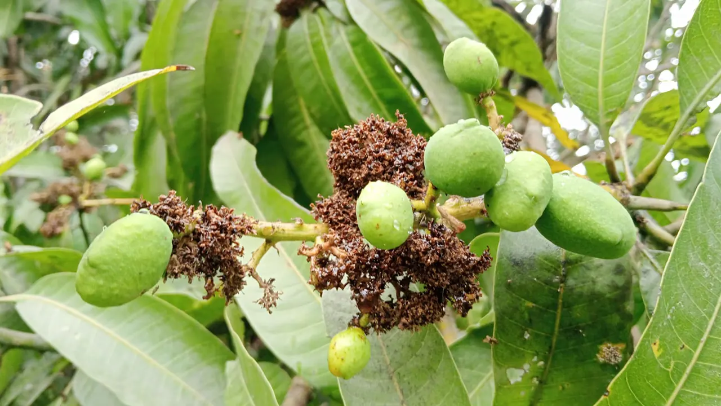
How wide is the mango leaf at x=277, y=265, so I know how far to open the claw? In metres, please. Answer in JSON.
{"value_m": 0.042}
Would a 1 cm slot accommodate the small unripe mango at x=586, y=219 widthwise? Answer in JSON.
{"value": false}
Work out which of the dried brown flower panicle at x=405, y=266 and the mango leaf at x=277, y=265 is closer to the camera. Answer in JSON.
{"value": "dried brown flower panicle"}
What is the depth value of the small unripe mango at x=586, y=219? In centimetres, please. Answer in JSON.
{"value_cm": 26.2}
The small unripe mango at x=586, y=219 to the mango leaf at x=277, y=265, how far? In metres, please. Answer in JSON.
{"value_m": 0.204}
